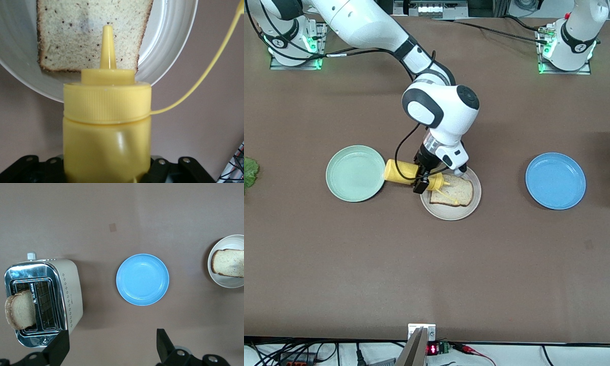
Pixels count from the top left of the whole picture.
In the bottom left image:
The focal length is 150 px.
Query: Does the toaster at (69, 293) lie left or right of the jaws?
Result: left
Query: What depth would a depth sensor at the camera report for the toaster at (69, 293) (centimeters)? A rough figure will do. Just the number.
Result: 45
